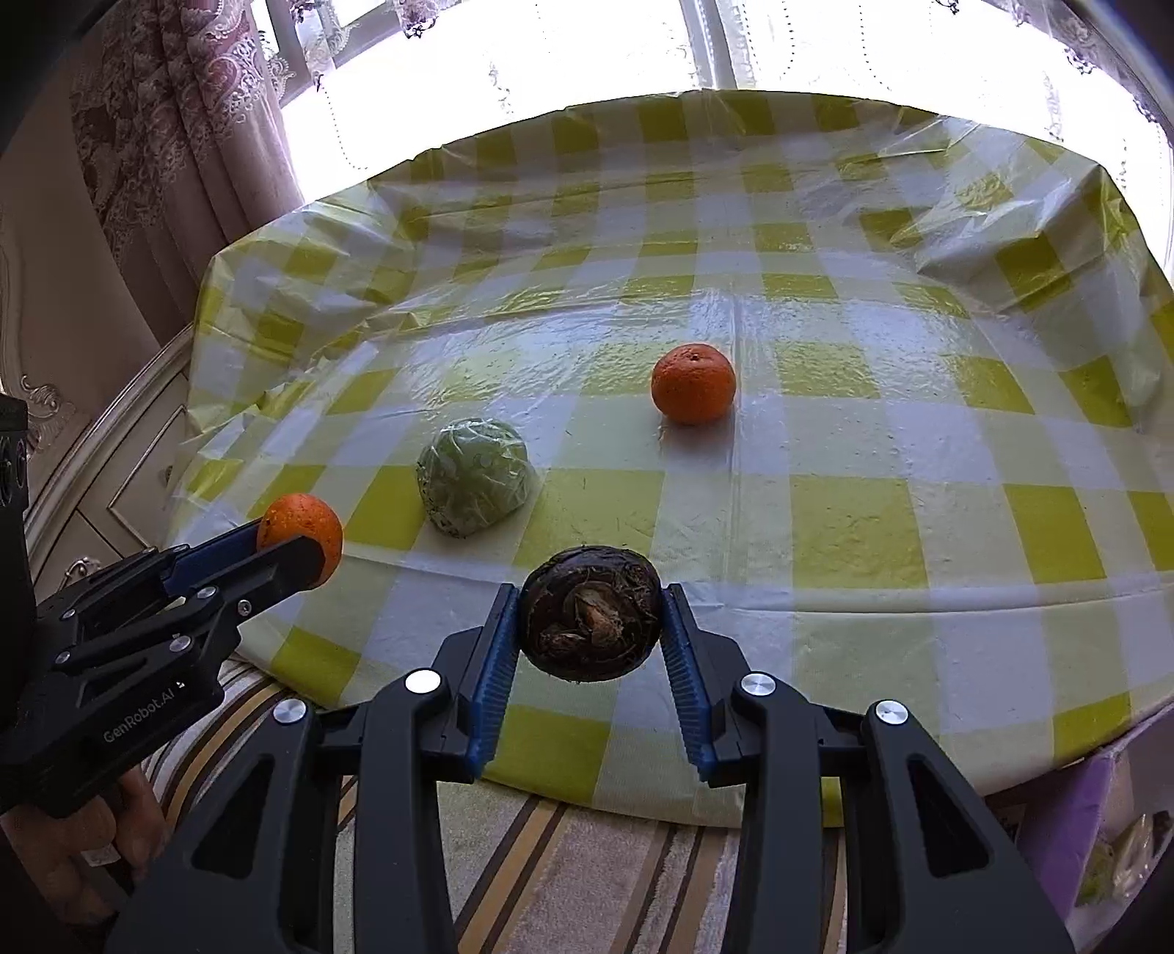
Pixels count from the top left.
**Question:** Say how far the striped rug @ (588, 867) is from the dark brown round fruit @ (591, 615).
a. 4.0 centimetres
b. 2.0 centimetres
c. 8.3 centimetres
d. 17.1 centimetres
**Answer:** c

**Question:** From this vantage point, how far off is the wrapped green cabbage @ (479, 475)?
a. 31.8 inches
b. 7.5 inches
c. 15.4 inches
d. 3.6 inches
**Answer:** b

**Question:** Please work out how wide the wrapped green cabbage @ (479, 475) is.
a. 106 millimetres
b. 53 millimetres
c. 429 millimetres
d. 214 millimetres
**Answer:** b

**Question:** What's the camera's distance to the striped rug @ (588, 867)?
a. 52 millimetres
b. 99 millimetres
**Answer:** b

